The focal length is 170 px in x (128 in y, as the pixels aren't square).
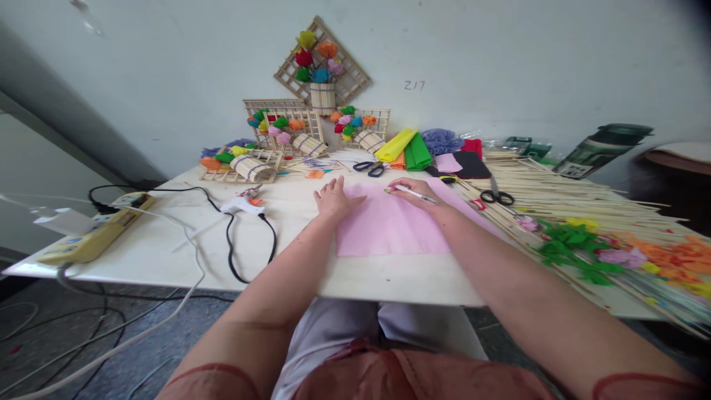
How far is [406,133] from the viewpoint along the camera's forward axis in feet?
2.09

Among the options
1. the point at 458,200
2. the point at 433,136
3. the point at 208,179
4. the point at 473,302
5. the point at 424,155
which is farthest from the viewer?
the point at 433,136

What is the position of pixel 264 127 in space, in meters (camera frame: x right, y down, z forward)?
(-0.302, -0.335, 0.616)

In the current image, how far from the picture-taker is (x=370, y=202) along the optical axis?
0.41 metres

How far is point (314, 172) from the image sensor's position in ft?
1.76

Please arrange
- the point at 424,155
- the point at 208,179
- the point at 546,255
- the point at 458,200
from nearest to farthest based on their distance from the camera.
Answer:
the point at 546,255 → the point at 458,200 → the point at 208,179 → the point at 424,155

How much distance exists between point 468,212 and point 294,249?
0.36 metres

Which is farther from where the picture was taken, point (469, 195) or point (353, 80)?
point (353, 80)

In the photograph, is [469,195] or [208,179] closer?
[469,195]

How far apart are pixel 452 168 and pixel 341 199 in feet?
1.18

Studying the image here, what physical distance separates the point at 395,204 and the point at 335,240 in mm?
177

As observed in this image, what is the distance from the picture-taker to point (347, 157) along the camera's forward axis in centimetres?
61.7

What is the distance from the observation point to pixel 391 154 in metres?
0.54

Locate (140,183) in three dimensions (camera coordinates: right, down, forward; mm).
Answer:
(-1253, -116, 1041)

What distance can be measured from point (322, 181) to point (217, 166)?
0.28 metres

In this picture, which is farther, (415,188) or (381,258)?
(415,188)

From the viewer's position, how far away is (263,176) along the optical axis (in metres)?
0.51

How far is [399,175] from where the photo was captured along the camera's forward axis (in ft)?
1.73

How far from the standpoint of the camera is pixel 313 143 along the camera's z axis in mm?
590

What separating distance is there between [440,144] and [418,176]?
20.5 cm

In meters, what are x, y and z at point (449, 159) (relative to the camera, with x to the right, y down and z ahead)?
(0.306, -0.160, 0.532)

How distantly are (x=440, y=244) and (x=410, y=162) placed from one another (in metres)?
0.35

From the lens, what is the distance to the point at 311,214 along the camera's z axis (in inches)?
15.22
